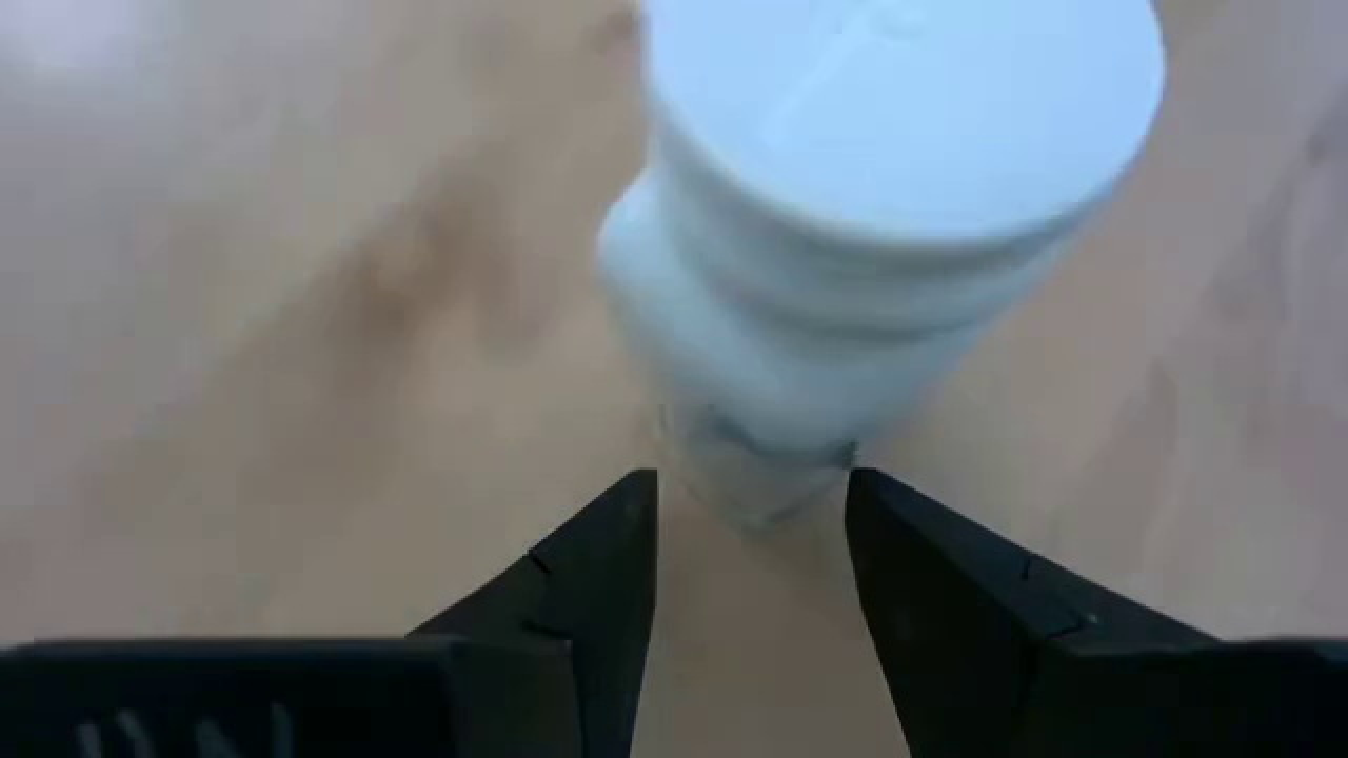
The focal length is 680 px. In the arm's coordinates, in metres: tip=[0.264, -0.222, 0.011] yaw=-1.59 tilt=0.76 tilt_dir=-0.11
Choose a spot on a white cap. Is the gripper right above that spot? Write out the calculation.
White cap: pixel (906, 95)
Spot straight below the gripper: (742, 504)
Error right in the picture ≈ 0.004 m
Error up in the picture ≈ 0.019 m
Picture right, in the arm's axes = (cos(yaw), sin(yaw)) = (cos(-1.59), sin(-1.59)) = (-0.019, -1.000)
Picture up, in the arm's axes = (-sin(yaw), cos(yaw)) = (1.000, -0.019)
Move = error right · picture right + error up · picture up = 0.004 · (-0.019, -1.000) + 0.019 · (1.000, -0.019) = (0.019, -0.004) m
Goal = tip + move = (0.264, -0.222) + (0.019, -0.004) = (0.283, -0.226) m
Distance to move = √(0.019² + (-0.004)²) = 0.019 m
Lined up (within 0.02 m)? 0.019 < 0.02, so yes
